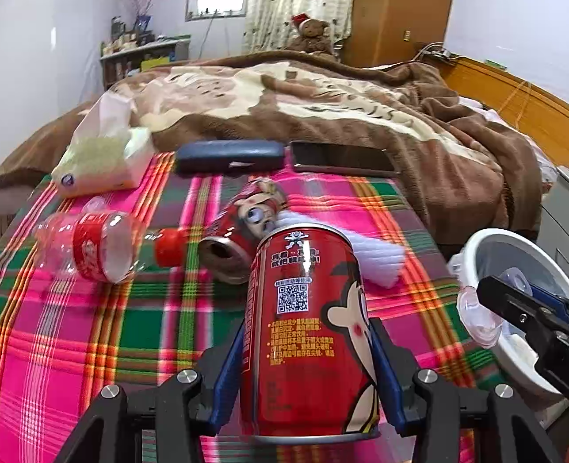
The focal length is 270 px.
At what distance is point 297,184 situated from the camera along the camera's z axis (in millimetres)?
326

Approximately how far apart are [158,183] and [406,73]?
4.988ft

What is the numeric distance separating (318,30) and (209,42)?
37.75 inches

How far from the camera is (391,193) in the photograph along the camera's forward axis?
1.085 feet

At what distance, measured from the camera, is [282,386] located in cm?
7.4

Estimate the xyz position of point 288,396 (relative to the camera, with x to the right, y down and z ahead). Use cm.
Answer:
(0.0, 4.9, 7.1)

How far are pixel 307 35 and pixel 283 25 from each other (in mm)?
231

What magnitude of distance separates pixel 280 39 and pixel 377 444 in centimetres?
265.7

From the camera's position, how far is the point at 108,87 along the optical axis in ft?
5.545

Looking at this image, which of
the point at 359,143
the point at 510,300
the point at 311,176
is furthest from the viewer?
the point at 359,143

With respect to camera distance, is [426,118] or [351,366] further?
[426,118]

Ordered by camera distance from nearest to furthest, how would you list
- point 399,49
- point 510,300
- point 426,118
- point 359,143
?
1. point 510,300
2. point 359,143
3. point 426,118
4. point 399,49

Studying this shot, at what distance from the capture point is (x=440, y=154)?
59.6 cm

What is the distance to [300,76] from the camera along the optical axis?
1.194m

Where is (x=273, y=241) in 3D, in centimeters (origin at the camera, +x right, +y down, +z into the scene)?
(-0.5, 0.4, 11.4)

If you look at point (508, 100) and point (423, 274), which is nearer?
point (423, 274)

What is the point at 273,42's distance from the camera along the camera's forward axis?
203.7 centimetres

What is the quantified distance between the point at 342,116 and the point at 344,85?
58.8 cm

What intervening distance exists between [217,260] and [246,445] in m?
0.130

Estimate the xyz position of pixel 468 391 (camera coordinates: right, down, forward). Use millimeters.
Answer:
(58, 50, 61)

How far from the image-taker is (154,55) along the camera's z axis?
1.756m

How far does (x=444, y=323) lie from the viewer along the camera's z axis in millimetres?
191
